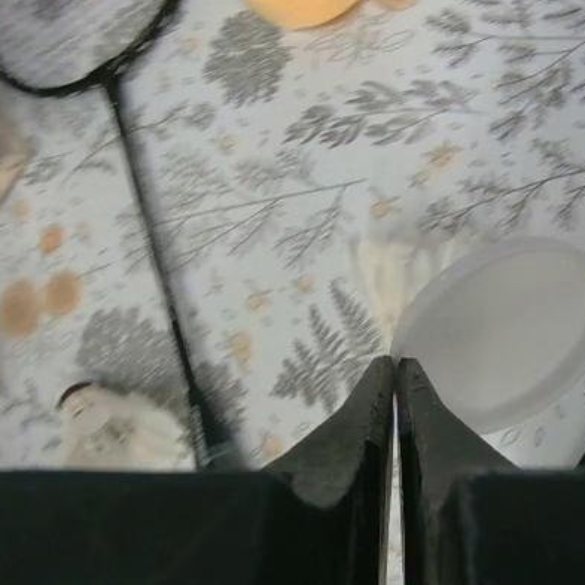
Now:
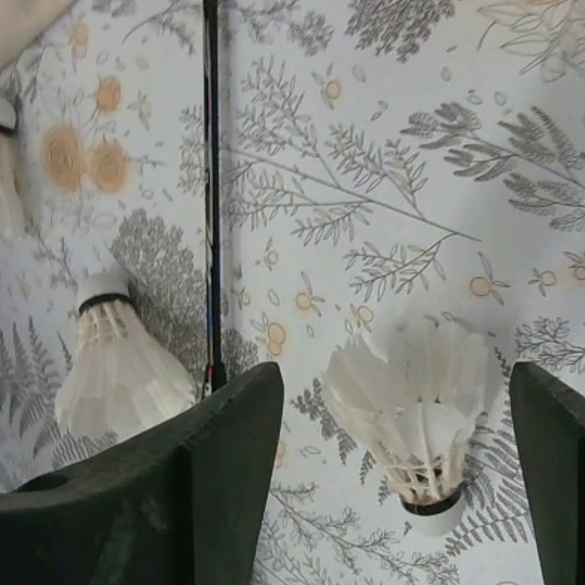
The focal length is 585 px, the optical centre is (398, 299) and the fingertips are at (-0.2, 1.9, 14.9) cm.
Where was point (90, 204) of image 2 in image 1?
[49, 334]
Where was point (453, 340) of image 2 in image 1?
[375, 259]
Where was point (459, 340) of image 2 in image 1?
[379, 256]
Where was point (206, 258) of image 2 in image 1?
[164, 316]
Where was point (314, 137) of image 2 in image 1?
[224, 179]
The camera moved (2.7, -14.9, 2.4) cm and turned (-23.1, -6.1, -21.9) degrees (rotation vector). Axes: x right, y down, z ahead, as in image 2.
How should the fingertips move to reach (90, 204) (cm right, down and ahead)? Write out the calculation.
In image 1: (49, 334)
Lens distortion: small
Corrected for the turn = (49, 334) rotated by (23.1, 6.1, 21.9) degrees = (156, -32)
Shift in y = -32 - 204 = -236 px
Pixels from centre = -32 - 299 = -331 px
Depth = (focal length * move down - pixels from centre * move ahead) / shift = (585 * (-14.9) - (-331) * 2.4) / (-236) = (-8716.5 - (-794.4)) / (-236) = -7922.1 / (-236) = 33.6 cm
Right of the camera: about -17.9 cm
Down from the camera: about -5.5 cm
Offset = (right, down, depth) - fingertips = (-17.9, -5.5, 33.6) - (-0.2, 1.9, 14.9) = (-17.7, -7.4, 18.7) cm
Would closing now pinch that exact spot? no
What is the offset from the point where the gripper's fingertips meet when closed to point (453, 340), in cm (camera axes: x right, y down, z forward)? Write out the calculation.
In image 1: (375, 259)
Lens distortion: small
Corrected for the turn = (375, 259) rotated by (23.1, 6.1, 21.9) degrees = (505, 12)
Shift in y = 12 - 340 = -328 px
Pixels from centre = 12 - 299 = -287 px
Depth = (focal length * move down - pixels from centre * move ahead) / shift = (585 * (-14.9) - (-287) * 2.4) / (-328) = (-8716.5 - (-688.8)) / (-328) = -8027.7 / (-328) = 24.5 cm
Right of the camera = (x - centre x) * depth / focal length = (453 - 398) * 24.5 / 585 = 2.3 cm
Down from the camera = (y - centre y) * depth / focal length = (340 - 299) * 24.5 / 585 = 1.7 cm
Offset = (right, down, depth) - fingertips = (2.3, 1.7, 24.5) - (-0.2, 1.9, 14.9) = (2.5, -0.2, 9.6) cm
Would closing now pinch that exact spot? no
